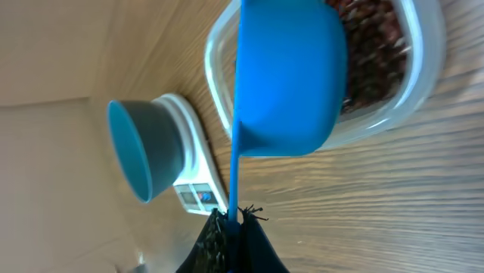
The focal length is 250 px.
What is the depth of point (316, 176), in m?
0.253
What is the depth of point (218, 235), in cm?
7.1
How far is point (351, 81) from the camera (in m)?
0.168
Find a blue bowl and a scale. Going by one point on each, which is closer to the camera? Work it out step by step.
Blue bowl: pixel (145, 135), depth ≈ 32.6 cm
Scale: pixel (197, 185), depth ≈ 41.8 cm
Compare the depths: 32.6 < 41.8
Closer: blue bowl
